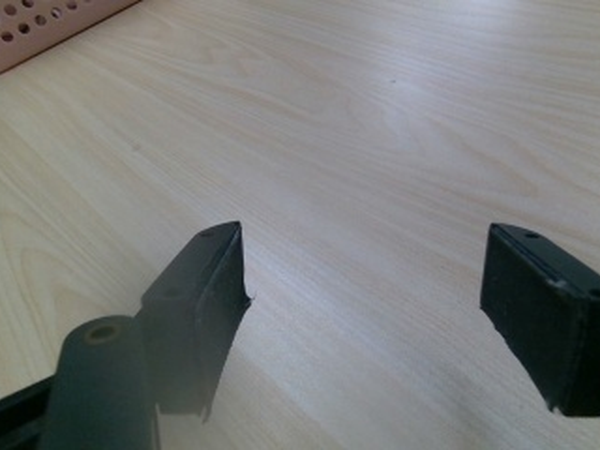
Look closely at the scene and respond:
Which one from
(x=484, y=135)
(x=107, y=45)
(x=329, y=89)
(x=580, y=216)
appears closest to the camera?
(x=580, y=216)

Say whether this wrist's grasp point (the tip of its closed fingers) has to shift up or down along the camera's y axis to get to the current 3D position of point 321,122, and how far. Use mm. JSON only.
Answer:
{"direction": "up", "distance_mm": 65}

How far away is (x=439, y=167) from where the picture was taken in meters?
0.193

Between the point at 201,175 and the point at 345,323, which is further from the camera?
the point at 201,175

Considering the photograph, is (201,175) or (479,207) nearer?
(479,207)

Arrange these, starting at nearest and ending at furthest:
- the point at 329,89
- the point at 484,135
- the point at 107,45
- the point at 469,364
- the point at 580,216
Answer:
the point at 469,364 → the point at 580,216 → the point at 484,135 → the point at 329,89 → the point at 107,45

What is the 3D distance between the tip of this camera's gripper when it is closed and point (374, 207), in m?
0.079

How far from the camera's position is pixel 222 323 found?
0.087m

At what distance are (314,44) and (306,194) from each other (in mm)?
146

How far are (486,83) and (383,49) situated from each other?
76mm

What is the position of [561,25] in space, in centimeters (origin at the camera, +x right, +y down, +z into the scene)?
(16.6, -12.7, 24.5)

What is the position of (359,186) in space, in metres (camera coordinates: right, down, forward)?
(0.029, -0.019, 0.197)

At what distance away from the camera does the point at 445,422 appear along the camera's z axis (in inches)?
4.96

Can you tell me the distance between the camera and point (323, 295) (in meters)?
0.164

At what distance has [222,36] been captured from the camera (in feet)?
1.077

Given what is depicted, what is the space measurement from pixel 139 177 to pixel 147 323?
184 mm

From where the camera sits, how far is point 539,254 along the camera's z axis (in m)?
0.079

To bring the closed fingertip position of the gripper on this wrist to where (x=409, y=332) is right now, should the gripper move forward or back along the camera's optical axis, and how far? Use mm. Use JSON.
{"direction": "forward", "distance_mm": 35}

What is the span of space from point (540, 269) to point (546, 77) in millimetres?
193

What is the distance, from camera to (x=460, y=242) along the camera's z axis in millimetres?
165

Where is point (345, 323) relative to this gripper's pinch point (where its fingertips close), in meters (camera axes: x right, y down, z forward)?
(0.001, 0.031, 0.043)

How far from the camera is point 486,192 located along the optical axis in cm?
17.8

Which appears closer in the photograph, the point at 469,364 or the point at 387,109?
the point at 469,364

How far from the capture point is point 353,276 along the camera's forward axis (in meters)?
0.166

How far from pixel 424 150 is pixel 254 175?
89 mm

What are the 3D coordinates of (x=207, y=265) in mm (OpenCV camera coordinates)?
(-18, 8, 82)
